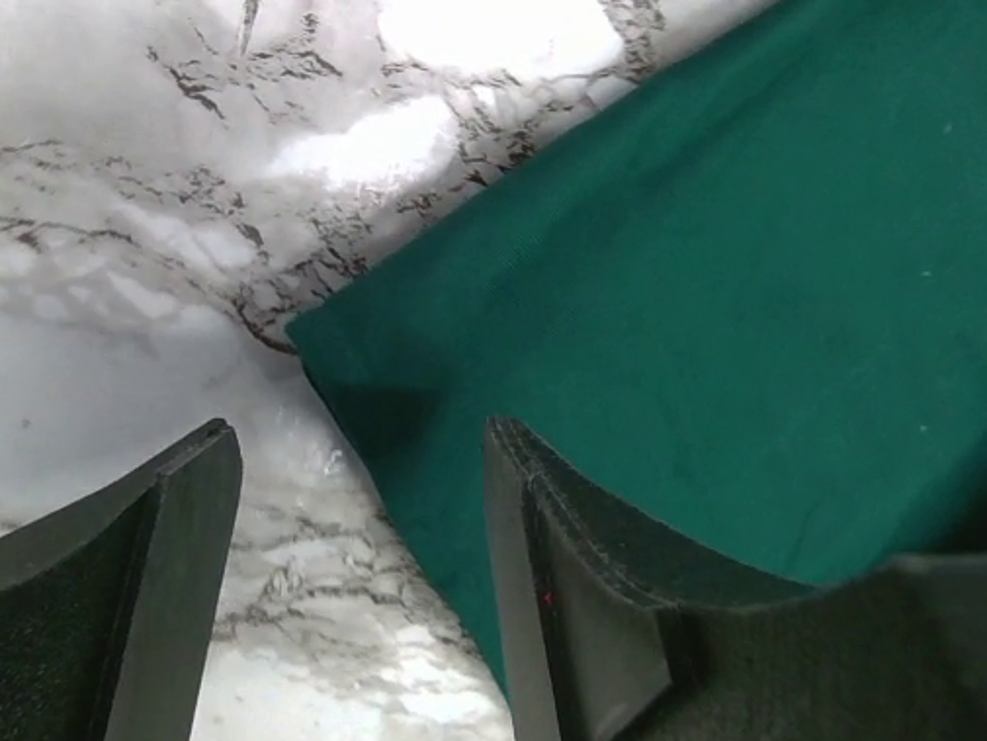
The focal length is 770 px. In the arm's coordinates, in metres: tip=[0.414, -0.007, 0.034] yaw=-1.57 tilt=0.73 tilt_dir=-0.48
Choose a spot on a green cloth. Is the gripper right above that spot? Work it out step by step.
Green cloth: at (737, 292)
Spot straight below the gripper: (338, 416)
Error right in the picture ≈ 0.110 m
Error up in the picture ≈ 0.018 m
Picture right, in the arm's axes = (cos(yaw), sin(yaw)) = (cos(-1.57), sin(-1.57)) = (0.001, -1.000)
Picture up, in the arm's axes = (-sin(yaw), cos(yaw)) = (1.000, 0.001)
Move = error right × picture right + error up × picture up = 0.110 × (0.001, -1.000) + 0.018 × (1.000, 0.001) = (0.018, -0.110) m
Goal = tip + move = (0.414, -0.007) + (0.018, -0.110) = (0.432, -0.117) m
Length of the move = √(0.018² + (-0.110)²) = 0.111 m
Lined up (within 0.02 m)? 0.111 ≥ 0.02, so no
